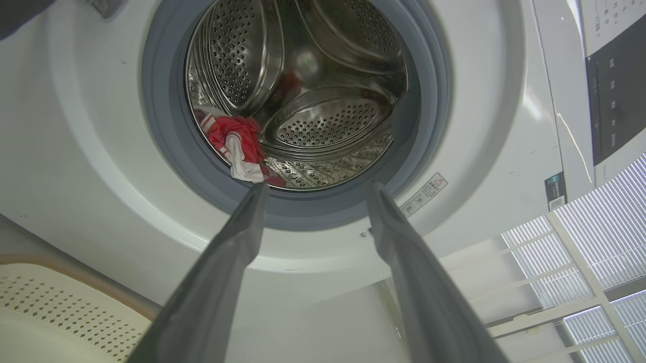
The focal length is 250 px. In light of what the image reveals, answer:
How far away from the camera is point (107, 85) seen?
0.869 ft

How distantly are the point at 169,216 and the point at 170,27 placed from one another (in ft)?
0.829

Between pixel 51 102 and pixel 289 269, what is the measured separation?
1.214 ft

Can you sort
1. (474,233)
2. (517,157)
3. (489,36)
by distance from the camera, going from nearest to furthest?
(489,36) < (517,157) < (474,233)

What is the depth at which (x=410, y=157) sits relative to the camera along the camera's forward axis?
311 mm

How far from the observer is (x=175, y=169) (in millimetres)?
325

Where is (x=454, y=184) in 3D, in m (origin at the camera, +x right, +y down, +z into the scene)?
(0.179, 0.012, 0.333)

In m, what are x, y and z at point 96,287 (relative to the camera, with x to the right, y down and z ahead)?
(-0.303, 0.151, 0.326)

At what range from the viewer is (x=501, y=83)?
0.841 feet

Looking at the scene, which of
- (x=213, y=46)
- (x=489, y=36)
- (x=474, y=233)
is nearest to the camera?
(x=489, y=36)

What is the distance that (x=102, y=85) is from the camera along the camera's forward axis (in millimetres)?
265

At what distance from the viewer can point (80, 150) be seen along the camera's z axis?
0.286 m

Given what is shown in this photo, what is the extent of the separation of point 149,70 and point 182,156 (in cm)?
10.5

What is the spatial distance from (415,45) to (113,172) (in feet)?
1.276

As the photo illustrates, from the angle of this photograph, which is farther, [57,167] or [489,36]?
[57,167]

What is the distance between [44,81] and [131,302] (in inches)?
11.83

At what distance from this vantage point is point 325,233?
1.289 ft

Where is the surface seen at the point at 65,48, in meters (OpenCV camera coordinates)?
(-0.256, -0.128, 0.236)

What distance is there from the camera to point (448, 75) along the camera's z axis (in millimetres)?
259

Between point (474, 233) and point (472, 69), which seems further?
point (474, 233)

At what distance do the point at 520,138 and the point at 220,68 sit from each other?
0.635m

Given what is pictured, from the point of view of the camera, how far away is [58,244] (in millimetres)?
383

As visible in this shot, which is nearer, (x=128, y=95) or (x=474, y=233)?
(x=128, y=95)
